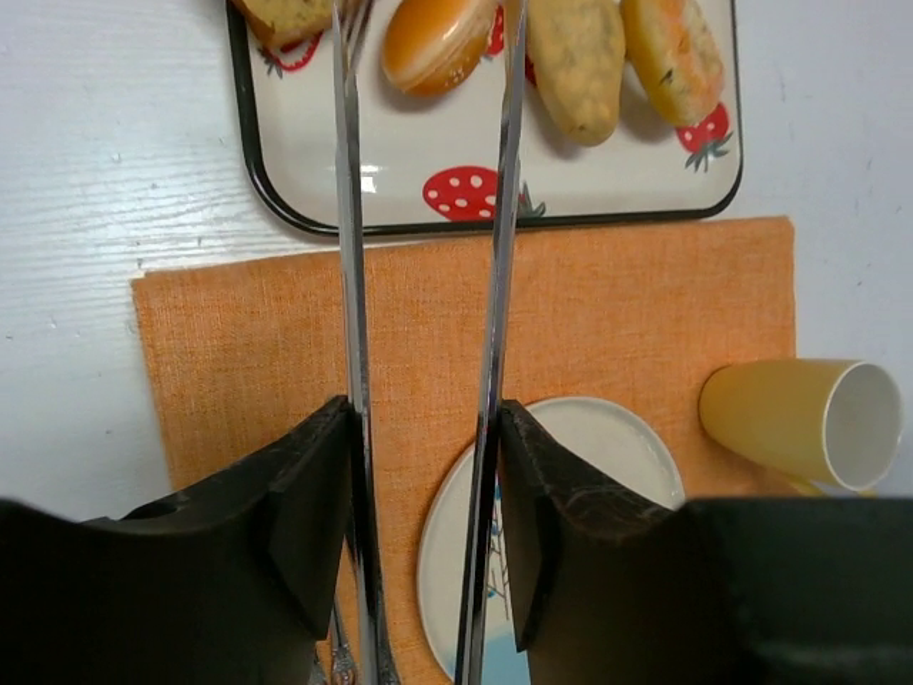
1. What is the fingertip distance to the small oval orange-brown bun @ <435, 42>?
Options: 21.7 cm | 59.7 cm | 98.8 cm | 36.0 cm
21.7 cm
2. Please say distance from gripper finger tip until the yellow cup.
Options: 13.7 cm | 133.0 cm | 62.4 cm | 29.3 cm
29.3 cm
3. how much further does the gripper need to advance to be level with the white strawberry tray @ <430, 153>
Options: 10.1 cm | 21.8 cm | 14.8 cm
21.8 cm
4. Does the direction the gripper faces take it within 3.3 cm of the white strawberry tray?
Options: No | Yes
No
